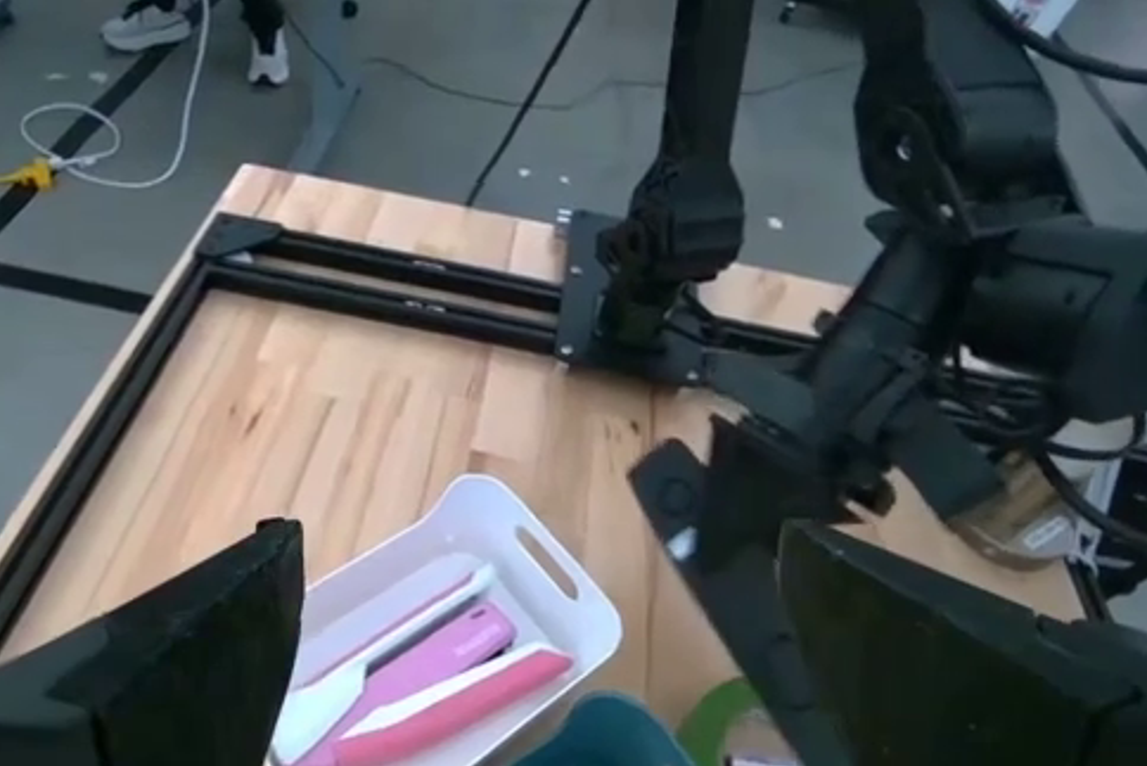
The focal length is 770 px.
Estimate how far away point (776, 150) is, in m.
2.69
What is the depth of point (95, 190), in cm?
208.0
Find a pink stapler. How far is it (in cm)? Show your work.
Location: (451, 681)
Endpoints: (393, 659), (439, 740)
Apparent size = sqrt((439 - 393)^2 + (740 - 659)^2) = 93 px
True size ≈ 5.1 cm
Distance = focal length * true size / apparent size = 770 * 5.1 / 93 = 42.2 cm
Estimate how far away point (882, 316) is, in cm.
36.2
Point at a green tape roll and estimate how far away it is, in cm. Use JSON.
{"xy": [728, 703], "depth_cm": 46.7}
